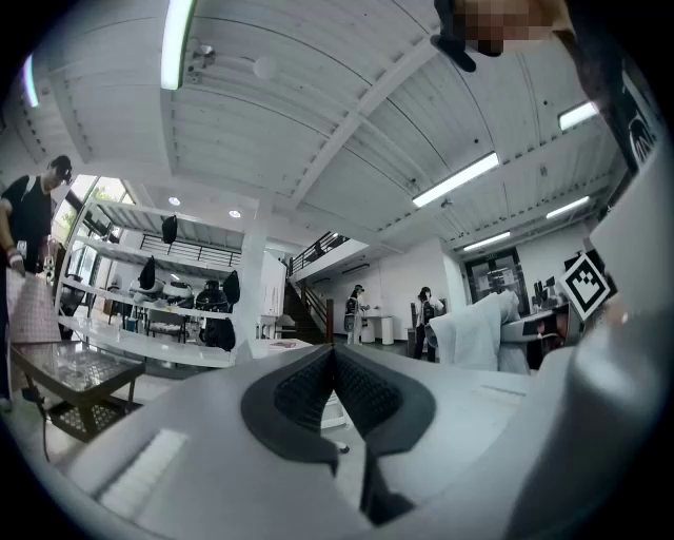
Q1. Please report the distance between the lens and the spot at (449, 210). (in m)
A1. 2.69 meters from the camera.

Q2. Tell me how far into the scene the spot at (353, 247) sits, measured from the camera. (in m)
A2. I'd say 4.26 meters.

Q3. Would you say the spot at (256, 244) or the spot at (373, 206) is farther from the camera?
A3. The spot at (373, 206) is the more distant one.

